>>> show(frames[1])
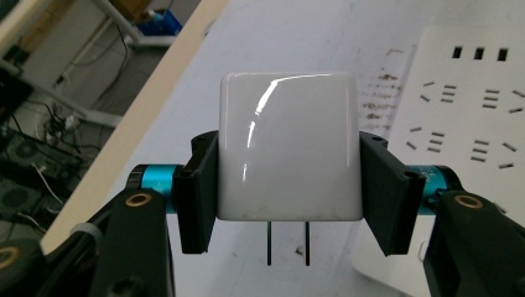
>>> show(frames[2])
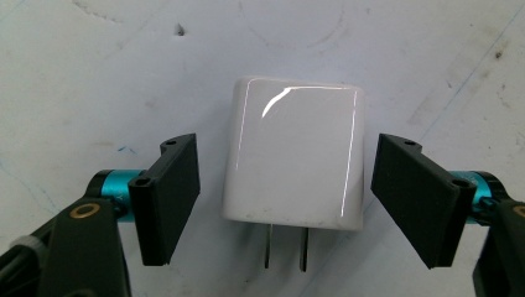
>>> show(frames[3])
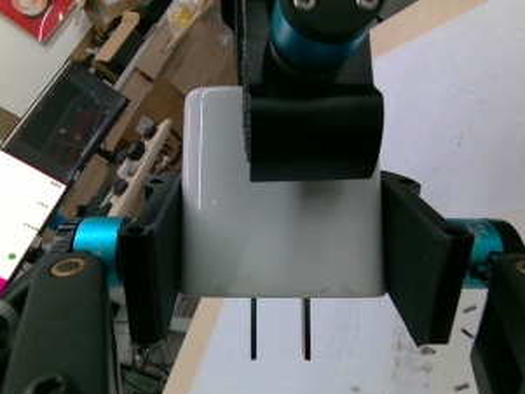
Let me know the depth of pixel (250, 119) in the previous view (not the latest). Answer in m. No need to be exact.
Roughly 0.09 meters
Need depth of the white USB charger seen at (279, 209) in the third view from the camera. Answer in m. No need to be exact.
Roughly 0.09 meters
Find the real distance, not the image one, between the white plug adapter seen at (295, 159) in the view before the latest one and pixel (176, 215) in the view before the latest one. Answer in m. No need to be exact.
Roughly 0.04 meters
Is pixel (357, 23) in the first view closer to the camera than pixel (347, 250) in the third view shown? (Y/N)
N
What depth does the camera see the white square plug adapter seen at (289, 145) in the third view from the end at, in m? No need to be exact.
Roughly 0.08 meters
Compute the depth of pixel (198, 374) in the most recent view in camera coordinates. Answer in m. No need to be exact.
Roughly 0.42 meters
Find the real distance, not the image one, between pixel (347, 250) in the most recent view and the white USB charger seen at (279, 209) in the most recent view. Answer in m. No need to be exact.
Roughly 0.02 meters
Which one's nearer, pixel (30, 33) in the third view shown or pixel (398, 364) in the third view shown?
Pixel (398, 364) in the third view shown
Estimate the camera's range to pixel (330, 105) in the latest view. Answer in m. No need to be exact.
Roughly 0.07 meters
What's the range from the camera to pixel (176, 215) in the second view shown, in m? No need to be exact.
Roughly 0.08 meters
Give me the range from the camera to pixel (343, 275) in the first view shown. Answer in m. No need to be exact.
Roughly 0.20 meters
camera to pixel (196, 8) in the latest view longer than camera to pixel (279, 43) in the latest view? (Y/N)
Y
